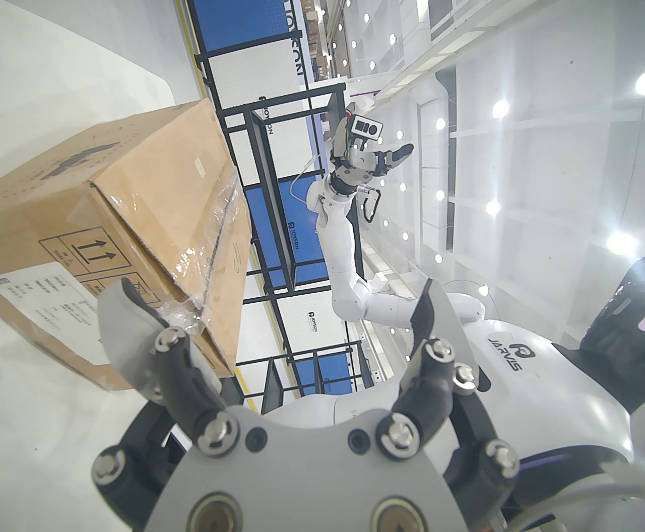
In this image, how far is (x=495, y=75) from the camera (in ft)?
10.678

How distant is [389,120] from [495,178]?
2.745 metres

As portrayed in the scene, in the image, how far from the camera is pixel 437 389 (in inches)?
2.67

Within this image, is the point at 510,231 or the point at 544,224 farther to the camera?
the point at 510,231

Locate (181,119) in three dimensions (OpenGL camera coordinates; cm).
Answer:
(-13.1, 15.6, -24.2)

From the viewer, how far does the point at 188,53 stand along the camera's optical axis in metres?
2.236

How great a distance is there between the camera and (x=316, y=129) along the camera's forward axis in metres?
2.713

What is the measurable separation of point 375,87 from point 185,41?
12.466 ft

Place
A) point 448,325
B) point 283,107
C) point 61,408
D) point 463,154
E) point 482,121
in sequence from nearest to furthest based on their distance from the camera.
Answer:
1. point 448,325
2. point 61,408
3. point 283,107
4. point 482,121
5. point 463,154

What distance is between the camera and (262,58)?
2409mm

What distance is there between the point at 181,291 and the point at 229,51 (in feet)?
10.672

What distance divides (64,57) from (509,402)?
2.475 ft

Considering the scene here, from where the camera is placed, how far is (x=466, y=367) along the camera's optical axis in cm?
7.9

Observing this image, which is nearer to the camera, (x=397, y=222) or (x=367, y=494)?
(x=367, y=494)

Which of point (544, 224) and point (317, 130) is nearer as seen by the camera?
point (317, 130)

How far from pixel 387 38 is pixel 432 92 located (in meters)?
1.363

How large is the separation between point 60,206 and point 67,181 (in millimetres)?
15

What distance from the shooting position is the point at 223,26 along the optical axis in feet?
7.515

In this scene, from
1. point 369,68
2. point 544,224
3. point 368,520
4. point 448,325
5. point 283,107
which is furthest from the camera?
point 369,68

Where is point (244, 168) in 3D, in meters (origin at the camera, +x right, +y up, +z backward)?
(-0.777, 1.242, -2.916)

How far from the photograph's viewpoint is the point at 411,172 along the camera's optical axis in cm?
512.1

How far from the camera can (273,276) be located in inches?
128.80

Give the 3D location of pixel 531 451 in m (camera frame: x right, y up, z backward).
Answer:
(0.290, -0.236, -0.283)
